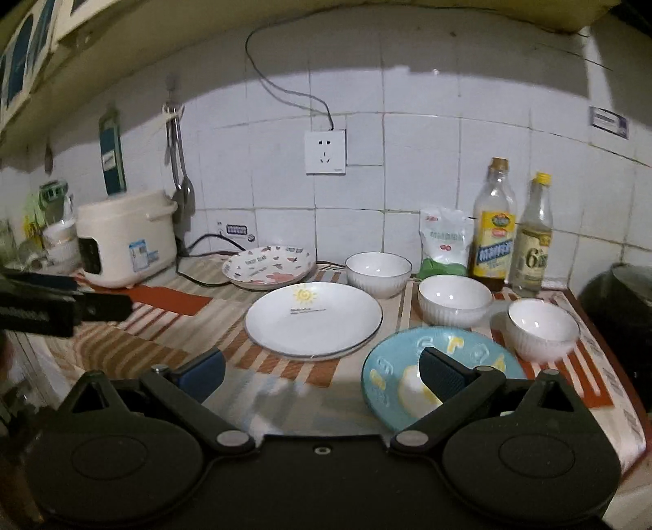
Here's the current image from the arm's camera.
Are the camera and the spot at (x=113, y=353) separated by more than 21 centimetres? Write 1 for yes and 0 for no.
1

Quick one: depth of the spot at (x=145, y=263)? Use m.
0.623 metres.

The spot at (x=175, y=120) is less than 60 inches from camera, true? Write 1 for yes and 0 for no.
1

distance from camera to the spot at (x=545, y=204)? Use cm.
45.0 centimetres.

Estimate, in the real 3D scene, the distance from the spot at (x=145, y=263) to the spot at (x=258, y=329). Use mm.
385 millimetres.

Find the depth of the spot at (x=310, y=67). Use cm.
51.7 centimetres.

